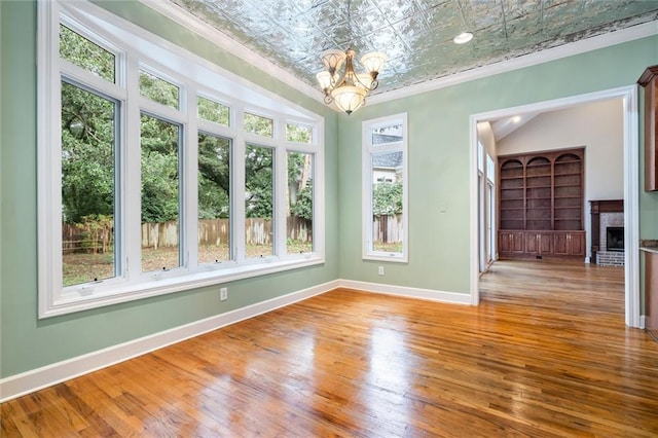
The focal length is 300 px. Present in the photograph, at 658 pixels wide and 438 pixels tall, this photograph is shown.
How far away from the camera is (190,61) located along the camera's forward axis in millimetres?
3018

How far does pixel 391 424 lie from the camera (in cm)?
170

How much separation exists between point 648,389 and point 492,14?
3376mm

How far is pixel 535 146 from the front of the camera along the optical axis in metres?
9.01

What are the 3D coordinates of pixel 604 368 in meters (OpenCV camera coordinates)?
(2.16, 1.18, 2.32)

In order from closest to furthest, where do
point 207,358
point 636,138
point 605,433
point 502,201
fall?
point 605,433
point 207,358
point 636,138
point 502,201

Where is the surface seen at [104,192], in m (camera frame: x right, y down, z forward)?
(-1.98, -0.23, 2.61)

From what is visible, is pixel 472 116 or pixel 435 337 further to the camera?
pixel 472 116

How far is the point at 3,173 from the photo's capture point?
1.93 metres

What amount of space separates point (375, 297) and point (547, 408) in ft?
9.08

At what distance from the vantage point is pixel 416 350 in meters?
2.67

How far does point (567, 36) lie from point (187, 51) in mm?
4130

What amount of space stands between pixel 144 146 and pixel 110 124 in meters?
0.31

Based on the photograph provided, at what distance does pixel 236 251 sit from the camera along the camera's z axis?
374cm

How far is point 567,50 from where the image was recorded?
345 cm

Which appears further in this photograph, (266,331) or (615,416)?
(266,331)

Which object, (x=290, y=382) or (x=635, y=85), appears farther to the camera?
(x=635, y=85)

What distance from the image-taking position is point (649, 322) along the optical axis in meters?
3.05

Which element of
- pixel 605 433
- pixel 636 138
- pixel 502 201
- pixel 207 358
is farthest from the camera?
pixel 502 201

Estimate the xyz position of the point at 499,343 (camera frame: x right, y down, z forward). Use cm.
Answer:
(162, 119, 281)

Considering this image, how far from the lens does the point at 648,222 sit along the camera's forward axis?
3.10 meters

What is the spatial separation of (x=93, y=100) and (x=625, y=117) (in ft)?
17.5

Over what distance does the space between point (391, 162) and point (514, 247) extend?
670 centimetres
